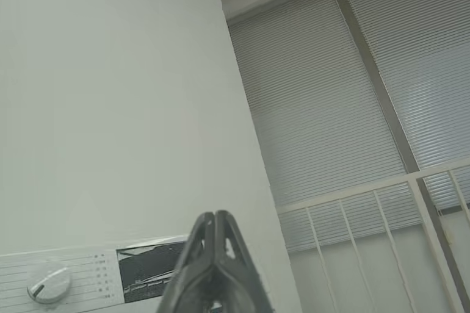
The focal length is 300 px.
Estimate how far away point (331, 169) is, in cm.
124.1
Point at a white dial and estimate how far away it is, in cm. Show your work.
Position in the image: (49, 278)
Endpoints: (38, 268), (61, 298)
Apparent size = sqrt((61 - 38)^2 + (298 - 268)^2) = 38 px
True size: about 5.2 cm
Distance = focal length * true size / apparent size = 300 * 5.2 / 38 = 41.1 cm
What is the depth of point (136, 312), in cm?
44.1
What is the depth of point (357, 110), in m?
1.198
